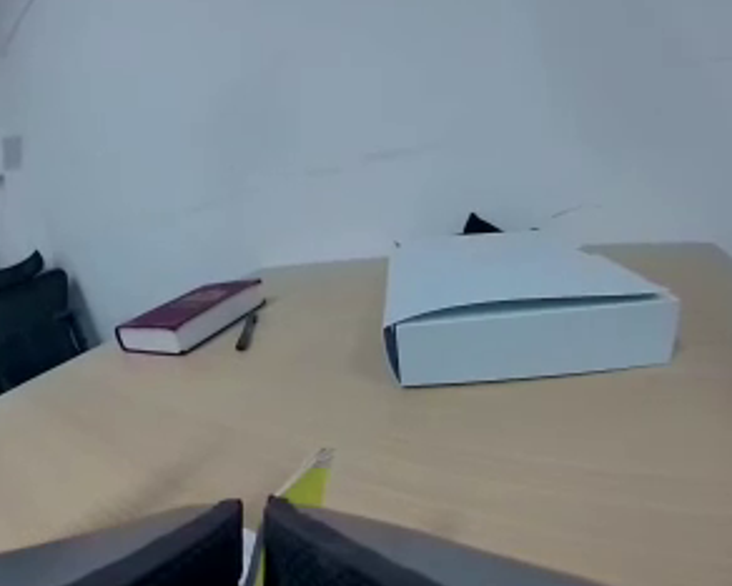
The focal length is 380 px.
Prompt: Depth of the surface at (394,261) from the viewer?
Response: 0.531 metres

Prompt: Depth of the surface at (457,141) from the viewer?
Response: 0.717 metres

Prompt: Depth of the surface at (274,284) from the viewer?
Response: 0.792 metres

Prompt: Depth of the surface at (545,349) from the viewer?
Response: 0.308 metres

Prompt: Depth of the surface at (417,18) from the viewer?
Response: 0.653 metres

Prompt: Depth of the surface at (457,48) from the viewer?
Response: 0.653 metres

